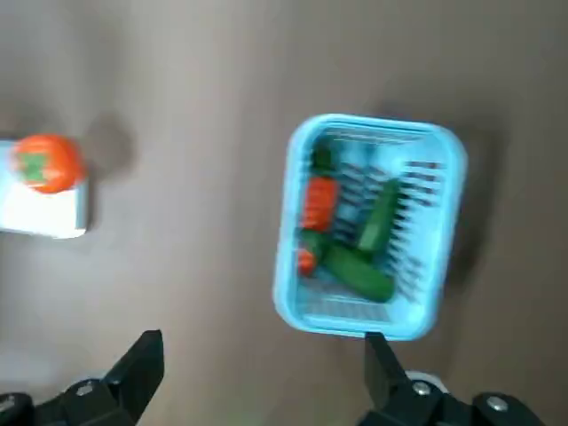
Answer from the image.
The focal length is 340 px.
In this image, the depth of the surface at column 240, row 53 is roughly 53.0 cm.
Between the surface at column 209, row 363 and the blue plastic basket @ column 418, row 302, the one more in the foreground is the blue plastic basket @ column 418, row 302.
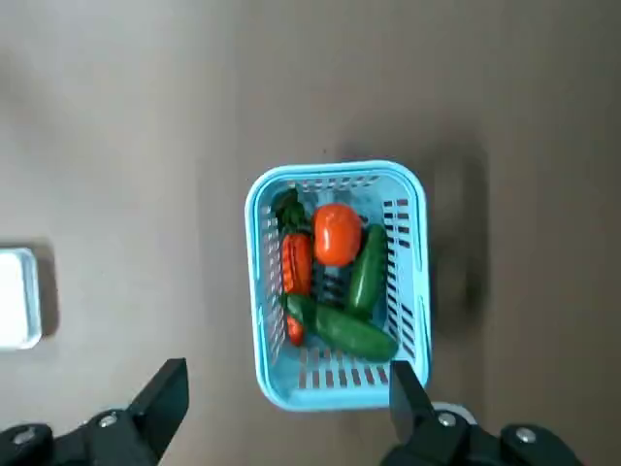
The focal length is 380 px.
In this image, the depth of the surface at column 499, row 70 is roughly 54.7 cm.
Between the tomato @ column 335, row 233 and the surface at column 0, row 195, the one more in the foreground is the tomato @ column 335, row 233.
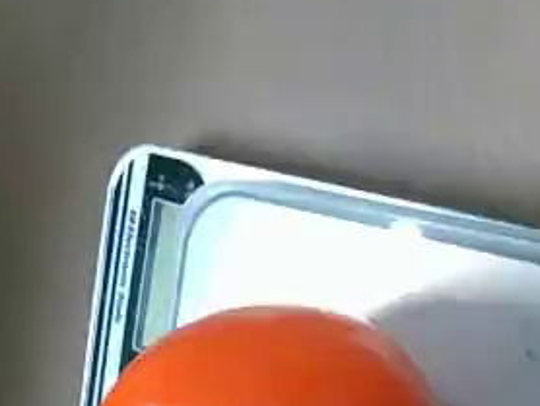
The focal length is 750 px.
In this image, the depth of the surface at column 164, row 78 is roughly 28.7 cm.
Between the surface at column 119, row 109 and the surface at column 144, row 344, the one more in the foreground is the surface at column 144, row 344.
